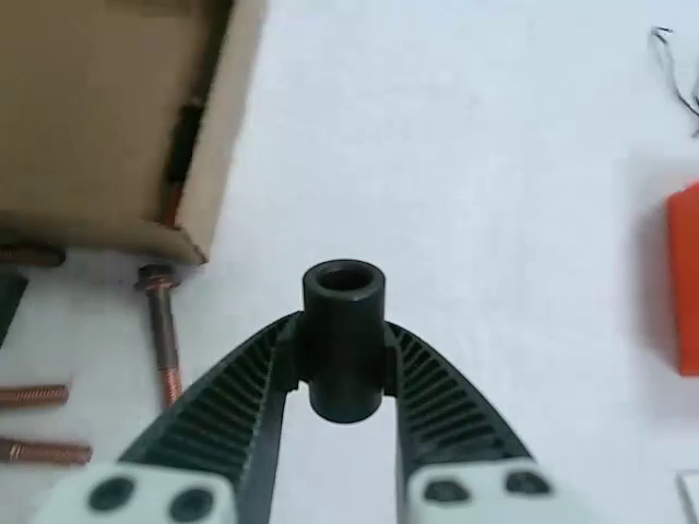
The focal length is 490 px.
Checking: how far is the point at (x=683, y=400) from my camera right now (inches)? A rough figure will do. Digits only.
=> 10
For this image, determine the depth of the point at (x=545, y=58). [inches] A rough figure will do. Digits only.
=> 11
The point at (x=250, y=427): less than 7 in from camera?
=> Yes.
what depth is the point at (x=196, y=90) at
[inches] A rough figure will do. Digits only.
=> 10
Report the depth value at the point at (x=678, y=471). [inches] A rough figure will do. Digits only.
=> 9
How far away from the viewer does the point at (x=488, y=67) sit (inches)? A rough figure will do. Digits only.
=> 11
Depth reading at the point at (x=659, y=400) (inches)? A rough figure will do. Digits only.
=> 10
